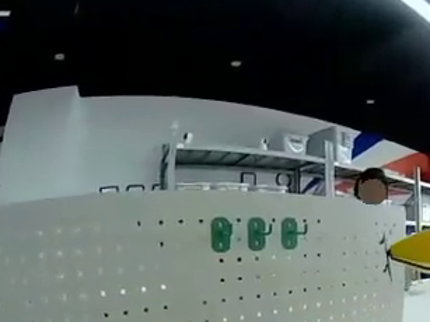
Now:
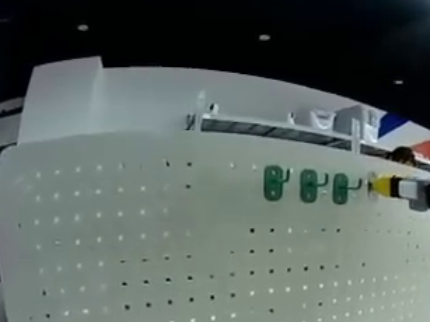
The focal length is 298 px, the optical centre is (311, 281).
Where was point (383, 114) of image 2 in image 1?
[356, 134]
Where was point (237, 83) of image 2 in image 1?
[211, 110]
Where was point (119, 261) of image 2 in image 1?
[84, 317]
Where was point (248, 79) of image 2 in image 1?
[222, 105]
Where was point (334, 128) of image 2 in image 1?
[307, 151]
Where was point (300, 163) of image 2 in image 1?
[246, 212]
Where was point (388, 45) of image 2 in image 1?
[359, 65]
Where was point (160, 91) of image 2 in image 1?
[135, 121]
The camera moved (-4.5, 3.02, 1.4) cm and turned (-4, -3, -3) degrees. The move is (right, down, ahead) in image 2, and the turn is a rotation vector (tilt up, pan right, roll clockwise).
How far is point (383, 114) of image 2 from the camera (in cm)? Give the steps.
Same point in image 1: (356, 134)
Lens distortion: too large to triangulate
Depth by eye ~ 365.8 cm
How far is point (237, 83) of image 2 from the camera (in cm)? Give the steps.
Same point in image 1: (211, 110)
Lens distortion: too large to triangulate
Depth by eye ~ 247.2 cm
